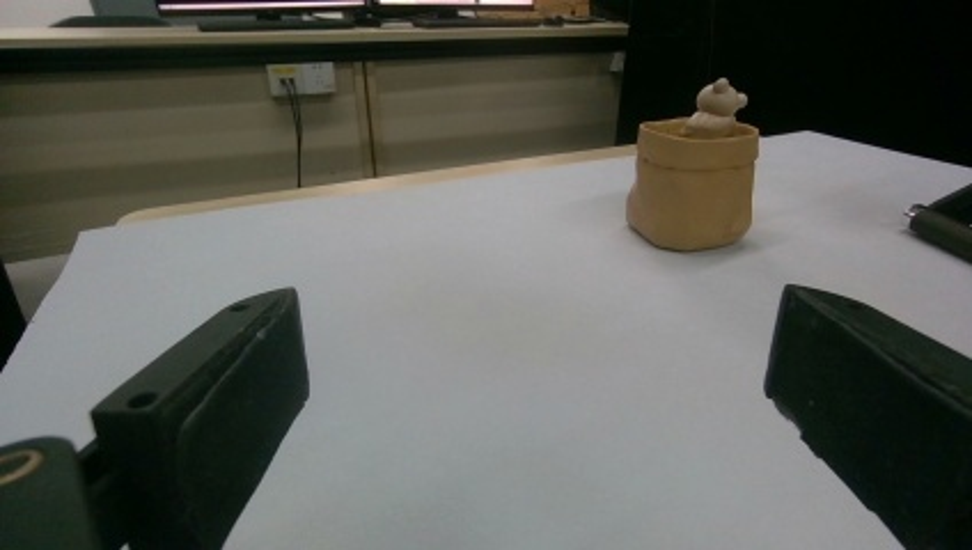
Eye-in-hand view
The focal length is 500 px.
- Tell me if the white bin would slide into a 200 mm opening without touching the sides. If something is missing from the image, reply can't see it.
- can't see it
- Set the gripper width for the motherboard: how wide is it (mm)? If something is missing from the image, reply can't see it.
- can't see it
